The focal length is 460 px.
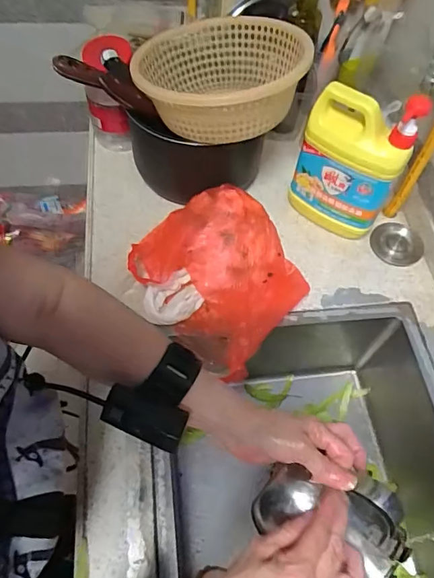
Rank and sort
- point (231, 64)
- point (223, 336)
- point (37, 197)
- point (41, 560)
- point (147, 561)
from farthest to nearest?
point (37, 197) > point (231, 64) > point (223, 336) > point (147, 561) > point (41, 560)

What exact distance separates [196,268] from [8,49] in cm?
82.2

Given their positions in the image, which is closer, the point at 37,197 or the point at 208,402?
the point at 208,402

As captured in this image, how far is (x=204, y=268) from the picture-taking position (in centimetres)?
66.6

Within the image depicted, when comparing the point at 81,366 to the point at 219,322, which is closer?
the point at 81,366

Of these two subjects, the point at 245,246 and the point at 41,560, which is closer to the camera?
the point at 41,560

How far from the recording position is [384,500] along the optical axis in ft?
1.263

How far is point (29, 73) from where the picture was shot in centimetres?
112.8

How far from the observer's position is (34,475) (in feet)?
1.240

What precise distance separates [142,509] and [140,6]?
3.172 ft

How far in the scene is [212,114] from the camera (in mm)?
572

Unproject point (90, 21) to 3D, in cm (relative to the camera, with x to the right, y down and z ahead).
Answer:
(-28.3, -59.8, 102.0)

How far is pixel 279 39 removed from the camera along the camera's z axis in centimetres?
66.7

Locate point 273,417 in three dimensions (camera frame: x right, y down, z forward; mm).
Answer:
(51, 115, 411)

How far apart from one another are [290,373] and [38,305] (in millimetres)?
537

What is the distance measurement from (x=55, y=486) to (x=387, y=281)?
544mm

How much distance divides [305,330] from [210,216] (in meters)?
0.335

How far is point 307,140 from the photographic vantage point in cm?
65.1

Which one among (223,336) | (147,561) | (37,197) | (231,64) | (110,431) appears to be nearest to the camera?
(147,561)

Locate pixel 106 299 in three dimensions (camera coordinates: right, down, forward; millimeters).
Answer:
(-99, 9, 413)

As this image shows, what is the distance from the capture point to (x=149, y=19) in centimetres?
98.6

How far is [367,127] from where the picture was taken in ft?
1.982

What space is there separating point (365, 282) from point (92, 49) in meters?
0.551
